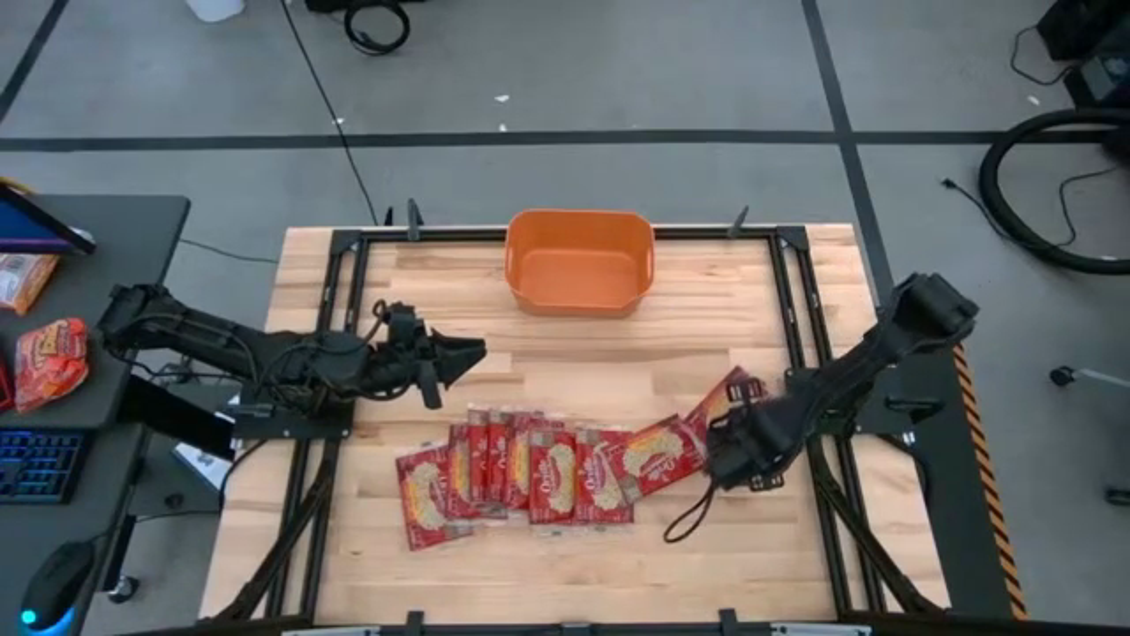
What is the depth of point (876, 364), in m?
0.674
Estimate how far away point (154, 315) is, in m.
0.704
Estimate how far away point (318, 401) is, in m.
0.923
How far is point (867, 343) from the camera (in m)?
0.679
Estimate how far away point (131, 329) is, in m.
0.714
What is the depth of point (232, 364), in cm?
83.8
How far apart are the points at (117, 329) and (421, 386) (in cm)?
41.9
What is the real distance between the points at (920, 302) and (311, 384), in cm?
75.8
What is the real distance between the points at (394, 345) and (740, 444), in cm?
50.0
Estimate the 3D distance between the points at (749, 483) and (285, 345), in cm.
72.6
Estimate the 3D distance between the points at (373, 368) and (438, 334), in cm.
10.3
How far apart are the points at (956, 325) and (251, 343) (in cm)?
87.2
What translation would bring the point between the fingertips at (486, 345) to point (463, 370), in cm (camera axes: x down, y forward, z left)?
3.2, -2.9, 2.7
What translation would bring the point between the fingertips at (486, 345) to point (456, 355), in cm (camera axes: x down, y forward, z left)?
1.2, -4.2, 3.4
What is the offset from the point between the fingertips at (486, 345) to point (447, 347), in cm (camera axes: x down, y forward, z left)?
0.3, 0.4, 5.6
